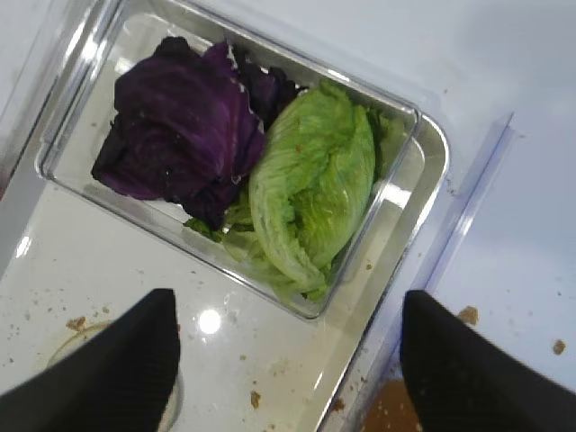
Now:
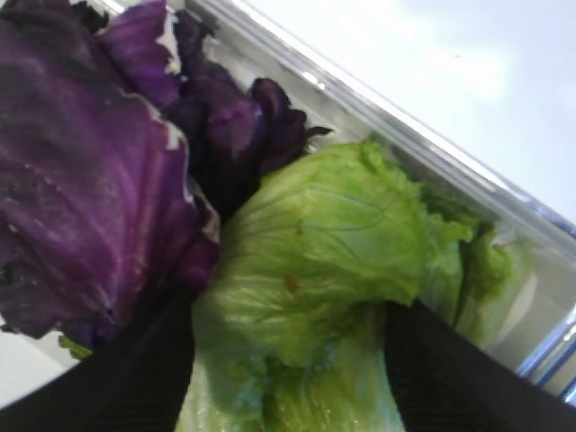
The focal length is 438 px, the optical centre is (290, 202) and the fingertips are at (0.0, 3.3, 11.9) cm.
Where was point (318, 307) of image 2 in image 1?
[312, 155]
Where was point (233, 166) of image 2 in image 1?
[265, 105]
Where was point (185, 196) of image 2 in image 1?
[250, 111]
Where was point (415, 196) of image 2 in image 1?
[346, 100]
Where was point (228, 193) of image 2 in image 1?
[264, 117]
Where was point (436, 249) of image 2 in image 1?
[358, 120]
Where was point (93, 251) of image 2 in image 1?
[213, 141]
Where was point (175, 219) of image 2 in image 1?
[247, 121]
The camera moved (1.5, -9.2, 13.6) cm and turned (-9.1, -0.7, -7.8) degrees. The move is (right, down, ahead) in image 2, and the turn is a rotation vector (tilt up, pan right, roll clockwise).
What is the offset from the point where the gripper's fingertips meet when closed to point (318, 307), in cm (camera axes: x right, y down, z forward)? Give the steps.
In image 1: (312, 155)
Lens distortion: small
With the camera's turn undone = (312, 155) rotated by (9.1, 0.7, 7.8) degrees = (329, 87)
Parallax in y = 87 - 307 = -220 px
Pixels from centre = 87 - 202 = -115 px
Depth = (focal length × move down - pixels from centre × move ahead) / parallax = (438 × (-9.2) - (-115) × 13.6) / (-220) = (-4029.6 - (-1564)) / (-220) = -2465.6 / (-220) = 11.2 cm
Right of the camera = (x - centre x) × depth / focal length = (318 - 290) × 11.2 / 438 = 0.7 cm
Down from the camera = (y - centre y) × depth / focal length = (307 - 202) × 11.2 / 438 = 2.7 cm
From the fingertips = (right, down, depth) - fingertips = (0.7, 2.7, 11.2) - (0.0, 3.3, 11.9) = (0.7, -0.6, -0.7) cm
Between the fingers? yes
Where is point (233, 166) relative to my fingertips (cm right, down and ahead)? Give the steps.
In image 1: (265, 105)
Lens distortion: small
With the camera's turn undone = (265, 105) rotated by (9.1, 0.7, 7.8) degrees = (288, 27)
Parallax in y = 27 - 166 = -139 px
Pixels from centre = 27 - 202 = -175 px
Depth = (focal length × move down - pixels from centre × move ahead) / parallax = (438 × (-9.2) - (-175) × 13.6) / (-139) = (-4029.6 - (-2380)) / (-139) = -1649.6 / (-139) = 11.9 cm
Right of the camera = (x - centre x) × depth / focal length = (233 - 290) × 11.9 / 438 = -1.5 cm
Down from the camera = (y - centre y) × depth / focal length = (166 - 202) × 11.9 / 438 = -1.0 cm
From the fingertips = (right, down, depth) - fingertips = (-1.5, -1.0, 11.9) - (0.0, 3.3, 11.9) = (-1.5, -4.3, 0.0) cm
Between the fingers? no
